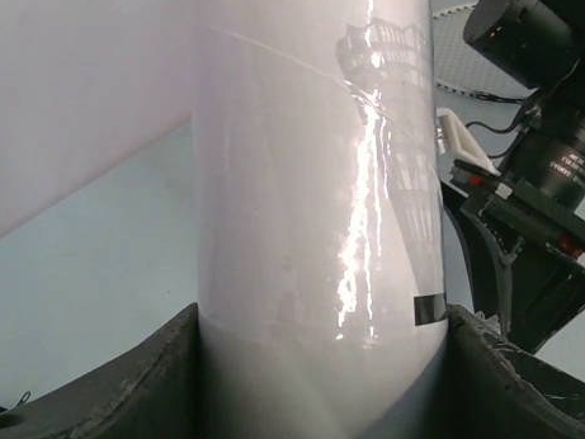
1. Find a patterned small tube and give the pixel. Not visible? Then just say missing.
missing
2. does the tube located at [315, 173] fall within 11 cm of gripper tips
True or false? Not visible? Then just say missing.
true
